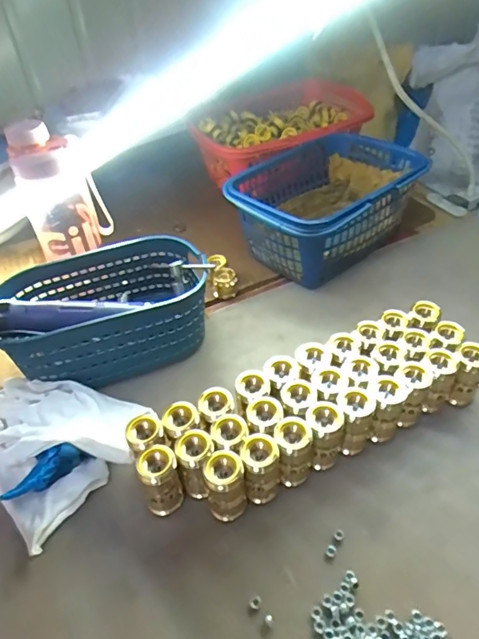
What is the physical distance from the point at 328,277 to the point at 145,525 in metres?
0.362

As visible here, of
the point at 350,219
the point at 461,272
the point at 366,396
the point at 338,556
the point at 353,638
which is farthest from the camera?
the point at 461,272

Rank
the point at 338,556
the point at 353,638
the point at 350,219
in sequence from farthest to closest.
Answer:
1. the point at 350,219
2. the point at 338,556
3. the point at 353,638

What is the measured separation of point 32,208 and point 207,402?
43.5 cm

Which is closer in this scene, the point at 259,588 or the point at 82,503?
the point at 259,588

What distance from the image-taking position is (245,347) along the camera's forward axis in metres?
0.528

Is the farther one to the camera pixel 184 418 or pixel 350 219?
pixel 350 219

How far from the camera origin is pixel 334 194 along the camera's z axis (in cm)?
69.6

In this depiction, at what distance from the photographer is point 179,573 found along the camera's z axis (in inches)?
14.21

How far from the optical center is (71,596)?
34.6 centimetres

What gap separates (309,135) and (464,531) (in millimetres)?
532

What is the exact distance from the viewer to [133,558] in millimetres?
370

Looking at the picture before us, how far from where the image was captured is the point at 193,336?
50.6cm

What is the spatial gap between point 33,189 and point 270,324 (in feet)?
1.065

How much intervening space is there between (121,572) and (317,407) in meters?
0.204

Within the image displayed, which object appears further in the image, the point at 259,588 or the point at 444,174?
the point at 444,174

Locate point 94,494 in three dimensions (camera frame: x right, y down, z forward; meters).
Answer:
(-0.128, 0.154, 0.407)

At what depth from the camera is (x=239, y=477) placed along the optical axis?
14.06 inches

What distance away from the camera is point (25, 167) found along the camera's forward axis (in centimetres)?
50.4

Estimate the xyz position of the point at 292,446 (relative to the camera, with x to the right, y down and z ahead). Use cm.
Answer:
(4.4, 10.5, 37.9)

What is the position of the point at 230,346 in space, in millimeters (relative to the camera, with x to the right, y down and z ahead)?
(-10, 31, 532)

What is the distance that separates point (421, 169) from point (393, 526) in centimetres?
42.4

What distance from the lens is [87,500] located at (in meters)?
0.404
